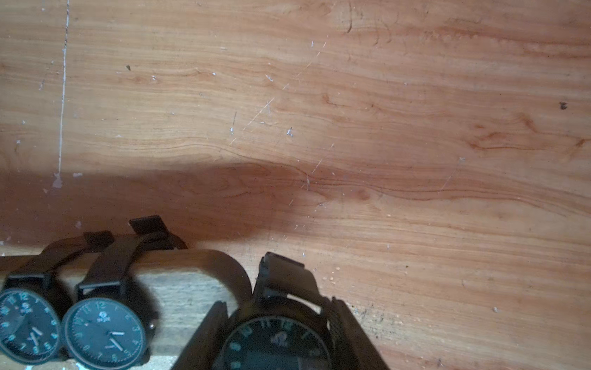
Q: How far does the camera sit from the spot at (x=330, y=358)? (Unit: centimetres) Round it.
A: ~8 cm.
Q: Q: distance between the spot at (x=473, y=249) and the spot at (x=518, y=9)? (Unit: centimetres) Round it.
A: ~19 cm.
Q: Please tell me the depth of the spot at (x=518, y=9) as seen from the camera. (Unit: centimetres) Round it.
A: ~20 cm.
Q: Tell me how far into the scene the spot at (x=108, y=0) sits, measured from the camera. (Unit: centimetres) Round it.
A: ~22 cm.
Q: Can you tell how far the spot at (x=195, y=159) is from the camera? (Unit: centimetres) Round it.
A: ~21 cm.
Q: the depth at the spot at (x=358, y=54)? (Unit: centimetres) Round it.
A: ~21 cm.
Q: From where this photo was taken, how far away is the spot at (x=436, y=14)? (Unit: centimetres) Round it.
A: ~21 cm.
